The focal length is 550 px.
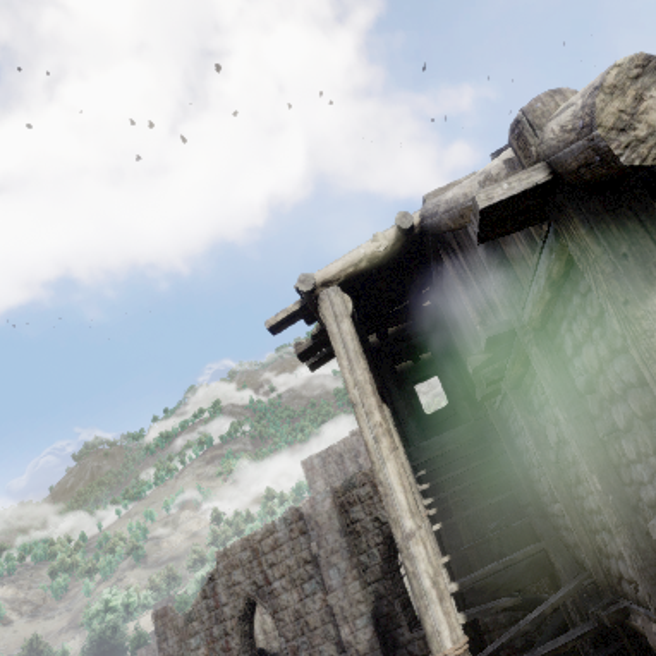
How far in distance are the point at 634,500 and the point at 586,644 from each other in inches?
296

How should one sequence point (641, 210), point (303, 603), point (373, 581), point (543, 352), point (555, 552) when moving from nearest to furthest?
point (641, 210) → point (543, 352) → point (555, 552) → point (373, 581) → point (303, 603)

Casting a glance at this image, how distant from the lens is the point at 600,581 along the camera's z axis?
648 cm

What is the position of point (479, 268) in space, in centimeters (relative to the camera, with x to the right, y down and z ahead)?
(200, -77, 688)

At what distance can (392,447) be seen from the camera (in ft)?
25.5

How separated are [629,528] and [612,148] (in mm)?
3450

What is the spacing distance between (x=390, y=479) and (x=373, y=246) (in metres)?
3.56

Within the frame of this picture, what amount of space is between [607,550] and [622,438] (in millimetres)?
2651

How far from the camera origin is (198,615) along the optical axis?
23121mm

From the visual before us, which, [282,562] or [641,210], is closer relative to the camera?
[641,210]

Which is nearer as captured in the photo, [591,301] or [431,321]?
[591,301]

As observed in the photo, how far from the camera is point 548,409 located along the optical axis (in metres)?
6.24

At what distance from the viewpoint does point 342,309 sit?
8600mm

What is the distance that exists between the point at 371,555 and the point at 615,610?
1411 centimetres

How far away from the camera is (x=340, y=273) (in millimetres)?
8802

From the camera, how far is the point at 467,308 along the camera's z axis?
8.05 m

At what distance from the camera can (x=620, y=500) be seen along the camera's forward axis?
449 cm

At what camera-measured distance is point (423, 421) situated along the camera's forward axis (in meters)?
14.3

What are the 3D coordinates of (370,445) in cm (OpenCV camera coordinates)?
(65, 159, 783)

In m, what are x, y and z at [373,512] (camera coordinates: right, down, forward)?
(1.70, 6.08, 19.24)

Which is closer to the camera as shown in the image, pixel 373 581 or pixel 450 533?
pixel 450 533

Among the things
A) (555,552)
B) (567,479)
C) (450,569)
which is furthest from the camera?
(450,569)

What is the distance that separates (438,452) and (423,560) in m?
4.63
